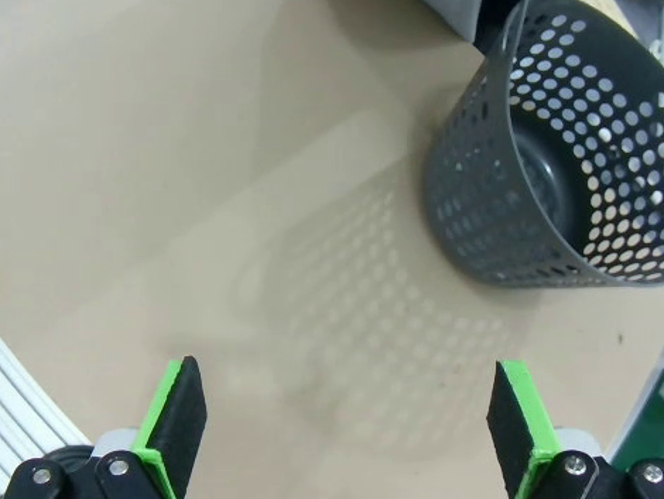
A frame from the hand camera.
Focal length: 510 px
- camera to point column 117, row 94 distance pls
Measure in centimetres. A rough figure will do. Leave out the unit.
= 46
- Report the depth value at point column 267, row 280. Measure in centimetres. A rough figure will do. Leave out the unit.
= 46
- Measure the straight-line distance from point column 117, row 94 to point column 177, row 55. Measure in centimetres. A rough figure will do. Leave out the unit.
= 7
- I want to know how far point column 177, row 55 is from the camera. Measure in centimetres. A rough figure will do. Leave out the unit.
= 48
